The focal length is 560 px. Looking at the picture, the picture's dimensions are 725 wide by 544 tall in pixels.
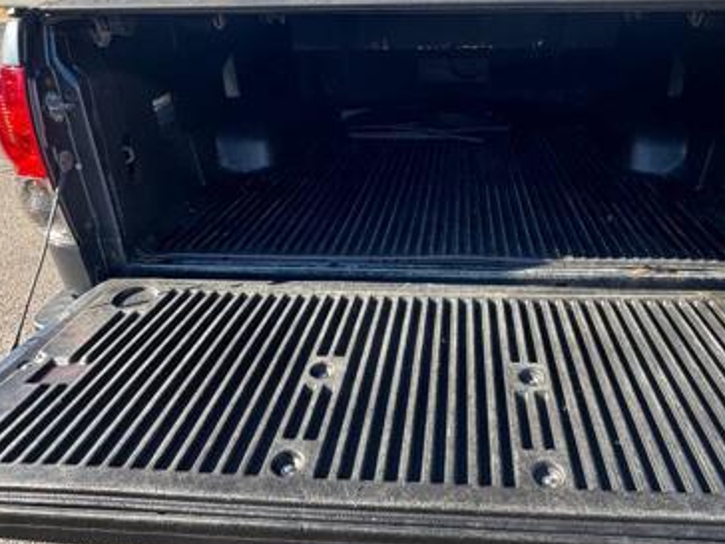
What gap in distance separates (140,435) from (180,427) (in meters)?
0.09

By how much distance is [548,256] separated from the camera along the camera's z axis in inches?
88.4

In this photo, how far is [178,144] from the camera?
8.85 ft

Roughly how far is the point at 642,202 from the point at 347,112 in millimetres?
2433

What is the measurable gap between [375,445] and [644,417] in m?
0.70

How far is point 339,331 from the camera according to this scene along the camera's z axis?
1852mm

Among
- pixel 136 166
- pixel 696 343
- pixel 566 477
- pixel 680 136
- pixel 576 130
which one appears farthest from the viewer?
pixel 576 130

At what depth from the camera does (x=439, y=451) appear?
4.59ft

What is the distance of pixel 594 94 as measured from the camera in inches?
148

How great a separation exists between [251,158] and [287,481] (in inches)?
94.2

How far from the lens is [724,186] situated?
7.64 ft

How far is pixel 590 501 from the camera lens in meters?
1.19

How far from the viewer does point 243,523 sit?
1243mm

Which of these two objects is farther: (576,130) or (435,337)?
(576,130)

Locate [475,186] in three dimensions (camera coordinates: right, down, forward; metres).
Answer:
(0.65, -0.50, 3.13)

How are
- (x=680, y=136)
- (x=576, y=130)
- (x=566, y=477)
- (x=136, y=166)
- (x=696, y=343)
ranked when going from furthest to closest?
(x=576, y=130) > (x=680, y=136) > (x=136, y=166) > (x=696, y=343) > (x=566, y=477)

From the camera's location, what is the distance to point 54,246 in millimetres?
2124

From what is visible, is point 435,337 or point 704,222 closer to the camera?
point 435,337

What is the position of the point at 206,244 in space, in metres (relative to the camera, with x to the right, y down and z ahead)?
(-0.66, -0.13, 2.53)

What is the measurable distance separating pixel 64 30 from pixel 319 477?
5.35ft

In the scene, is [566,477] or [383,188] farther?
[383,188]

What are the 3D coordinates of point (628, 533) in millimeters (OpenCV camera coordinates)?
(537, 517, 1126)

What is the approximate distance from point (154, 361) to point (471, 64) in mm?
3137
